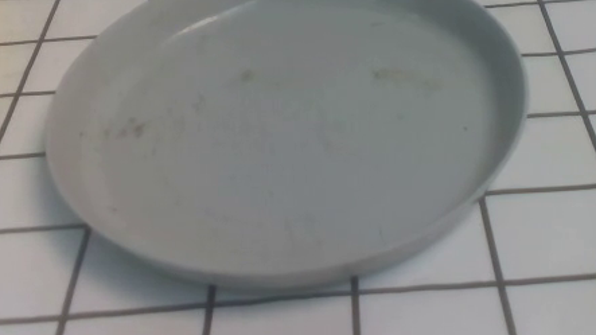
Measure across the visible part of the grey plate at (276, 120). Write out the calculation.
Real size ≈ 18.5 cm
Opposite edges: (46, 125), (524, 125)
Size in the image = 524 - 46 = 478 px
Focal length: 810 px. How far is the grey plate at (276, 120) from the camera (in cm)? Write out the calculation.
Depth = focal length · real size / size in the image = 810 · 18.5 / 478 = 31.3 cm
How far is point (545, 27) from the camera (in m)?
0.377
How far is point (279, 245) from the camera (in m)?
0.285
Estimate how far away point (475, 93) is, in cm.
33.9
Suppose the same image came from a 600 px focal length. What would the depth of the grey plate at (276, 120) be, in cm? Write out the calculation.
Depth = focal length · real size / size in the image = 600 · 18.5 / 478 = 23.2 cm
